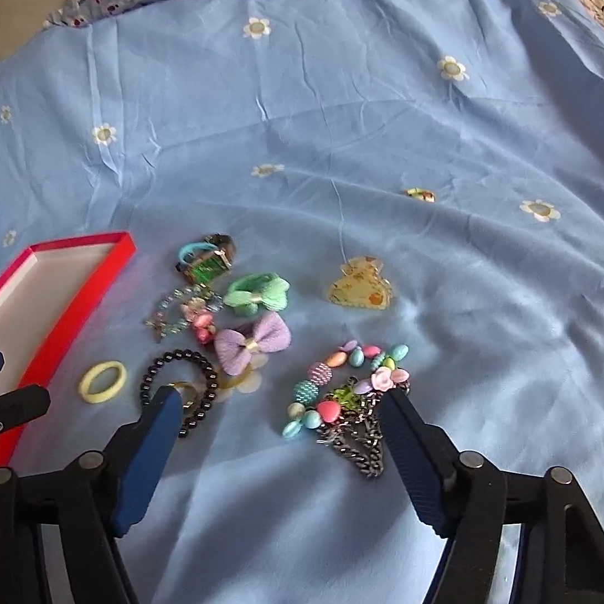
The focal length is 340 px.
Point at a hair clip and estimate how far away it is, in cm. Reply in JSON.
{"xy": [269, 335], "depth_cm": 21.2}
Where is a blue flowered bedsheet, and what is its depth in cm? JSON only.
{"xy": [552, 285], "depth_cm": 18.5}
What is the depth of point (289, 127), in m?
0.45
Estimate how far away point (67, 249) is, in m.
0.39
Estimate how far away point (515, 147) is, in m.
0.35
